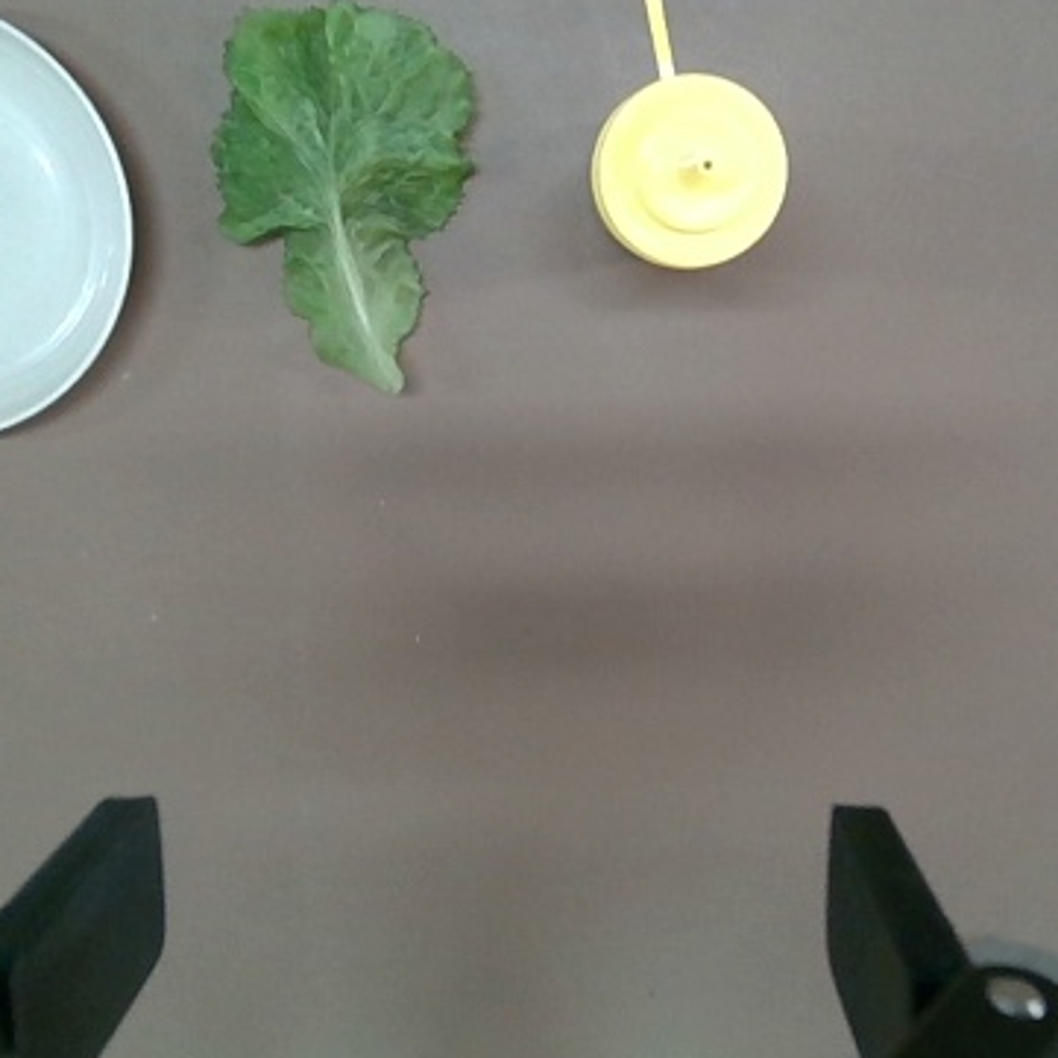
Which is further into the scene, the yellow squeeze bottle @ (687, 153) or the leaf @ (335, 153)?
the leaf
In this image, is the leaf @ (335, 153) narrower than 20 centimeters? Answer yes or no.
yes
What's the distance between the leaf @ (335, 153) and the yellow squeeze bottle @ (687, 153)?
21.1 centimeters
